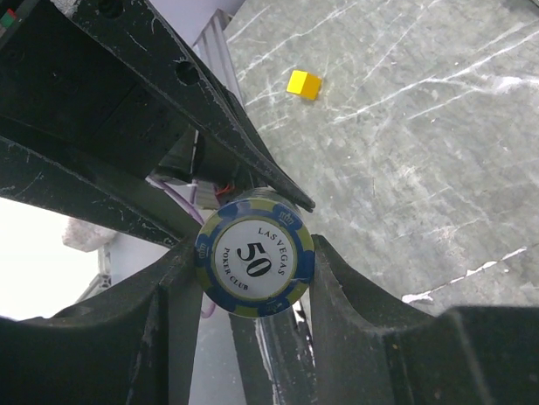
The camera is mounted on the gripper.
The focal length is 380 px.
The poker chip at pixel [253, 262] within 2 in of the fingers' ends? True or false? true
